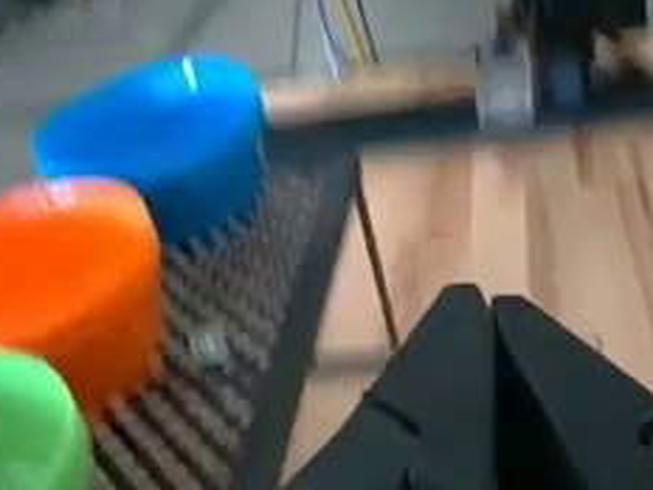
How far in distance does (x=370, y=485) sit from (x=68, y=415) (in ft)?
0.842

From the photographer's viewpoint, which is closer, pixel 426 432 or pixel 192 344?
pixel 426 432

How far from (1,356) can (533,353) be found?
0.903 ft

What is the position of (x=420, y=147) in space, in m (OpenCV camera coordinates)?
(0.094, -0.095, 0.883)

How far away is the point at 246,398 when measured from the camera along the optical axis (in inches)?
15.20

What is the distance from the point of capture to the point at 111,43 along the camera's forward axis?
333.3 cm

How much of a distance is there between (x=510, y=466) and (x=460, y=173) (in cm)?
74.6

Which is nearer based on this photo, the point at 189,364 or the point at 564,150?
the point at 189,364

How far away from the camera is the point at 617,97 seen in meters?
0.867

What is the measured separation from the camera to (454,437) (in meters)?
0.070

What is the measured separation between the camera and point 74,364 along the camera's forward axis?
0.372 meters

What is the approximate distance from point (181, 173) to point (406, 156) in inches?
16.73

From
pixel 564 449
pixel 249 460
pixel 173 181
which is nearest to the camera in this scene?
pixel 564 449

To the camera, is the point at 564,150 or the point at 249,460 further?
the point at 564,150

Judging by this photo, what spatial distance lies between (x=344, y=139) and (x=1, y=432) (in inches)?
25.56

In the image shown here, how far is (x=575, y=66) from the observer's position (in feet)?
2.880

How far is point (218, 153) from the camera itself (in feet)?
1.576

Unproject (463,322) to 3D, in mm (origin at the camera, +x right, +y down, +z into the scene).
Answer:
(14, 8, 95)

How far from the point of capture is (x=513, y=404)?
85 mm

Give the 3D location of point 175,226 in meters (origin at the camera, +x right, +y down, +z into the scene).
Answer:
(-0.077, -0.010, 0.489)

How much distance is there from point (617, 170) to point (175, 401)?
0.503 m

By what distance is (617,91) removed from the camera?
2.880 feet

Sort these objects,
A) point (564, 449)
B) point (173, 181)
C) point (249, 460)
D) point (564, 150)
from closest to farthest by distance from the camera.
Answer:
1. point (564, 449)
2. point (249, 460)
3. point (173, 181)
4. point (564, 150)
